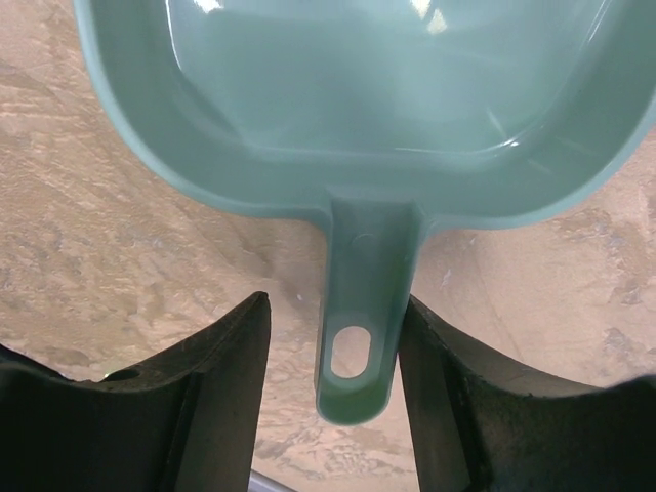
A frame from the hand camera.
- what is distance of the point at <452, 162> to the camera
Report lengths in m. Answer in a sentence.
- I'd say 0.131 m.
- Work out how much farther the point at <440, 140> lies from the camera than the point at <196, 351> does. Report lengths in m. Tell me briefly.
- Approximately 0.040 m.
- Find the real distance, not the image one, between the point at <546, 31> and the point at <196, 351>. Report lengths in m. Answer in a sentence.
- It's about 0.127 m.
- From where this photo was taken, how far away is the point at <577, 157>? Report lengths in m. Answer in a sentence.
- It's roughly 0.115 m from the lens.
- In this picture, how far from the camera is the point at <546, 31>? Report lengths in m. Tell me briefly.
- 0.114 m from the camera.
